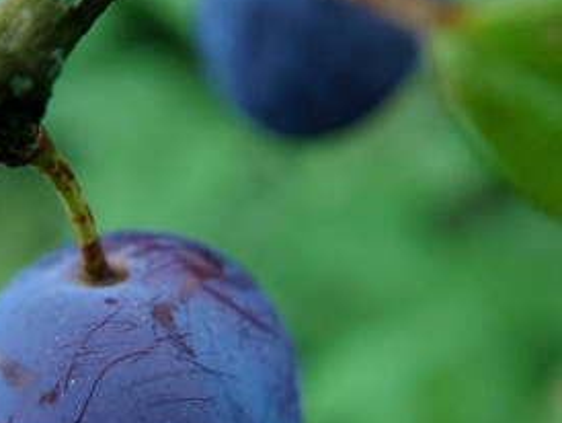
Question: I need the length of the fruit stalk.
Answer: 12 mm.

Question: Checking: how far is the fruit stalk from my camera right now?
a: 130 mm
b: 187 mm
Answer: a: 130 mm

